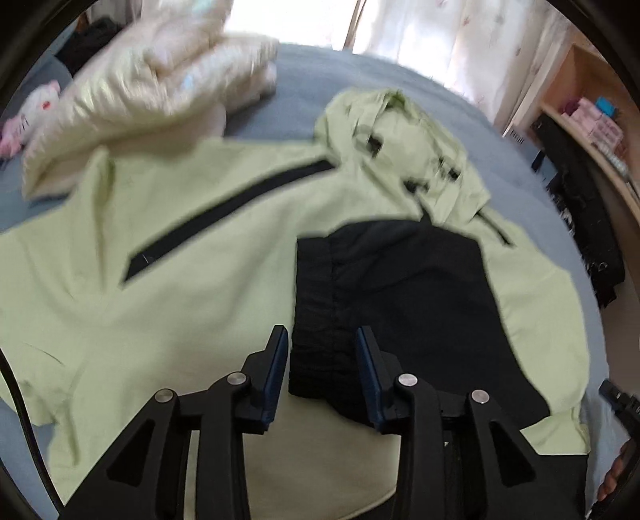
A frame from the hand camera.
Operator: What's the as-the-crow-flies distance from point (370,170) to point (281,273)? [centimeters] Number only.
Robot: 14.0
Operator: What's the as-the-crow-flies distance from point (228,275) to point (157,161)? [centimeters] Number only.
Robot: 12.0
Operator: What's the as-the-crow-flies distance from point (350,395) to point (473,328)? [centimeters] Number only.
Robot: 11.1
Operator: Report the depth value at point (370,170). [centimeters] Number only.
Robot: 22.0
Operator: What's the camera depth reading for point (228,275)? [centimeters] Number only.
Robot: 14.1
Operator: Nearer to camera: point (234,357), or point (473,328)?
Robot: point (234,357)
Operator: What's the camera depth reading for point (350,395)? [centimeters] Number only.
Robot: 11.6
